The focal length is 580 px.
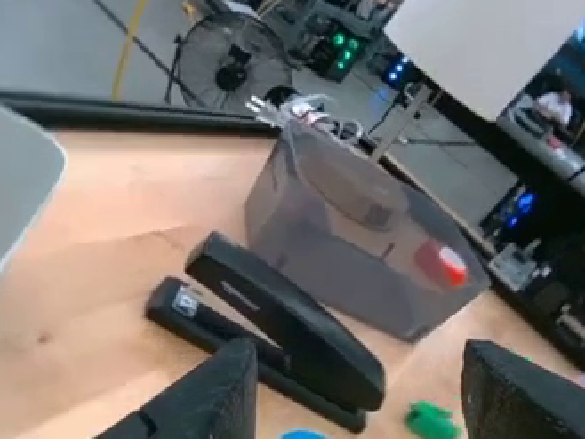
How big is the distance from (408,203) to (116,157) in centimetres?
30.3

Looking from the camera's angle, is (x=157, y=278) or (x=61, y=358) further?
(x=157, y=278)

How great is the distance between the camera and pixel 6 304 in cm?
28.3

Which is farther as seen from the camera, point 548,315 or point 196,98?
point 196,98

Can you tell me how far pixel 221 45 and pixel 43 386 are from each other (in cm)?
284.2

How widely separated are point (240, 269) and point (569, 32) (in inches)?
17.71

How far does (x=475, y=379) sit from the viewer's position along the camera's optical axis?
9.6 cm

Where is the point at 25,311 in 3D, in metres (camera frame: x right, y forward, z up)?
(-0.133, 0.287, -0.046)

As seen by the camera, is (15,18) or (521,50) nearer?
(521,50)

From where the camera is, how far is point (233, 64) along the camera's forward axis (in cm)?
290.9

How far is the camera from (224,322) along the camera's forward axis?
34.1 centimetres

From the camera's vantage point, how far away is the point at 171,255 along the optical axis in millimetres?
395

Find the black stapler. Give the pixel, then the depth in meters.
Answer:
(280, 331), 0.333 meters

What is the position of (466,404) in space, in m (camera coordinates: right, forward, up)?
(0.031, 0.100, -0.033)

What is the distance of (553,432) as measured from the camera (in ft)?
0.235

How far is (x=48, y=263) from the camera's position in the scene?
0.322 m

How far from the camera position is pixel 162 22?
3.963m

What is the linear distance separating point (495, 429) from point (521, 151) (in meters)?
1.073
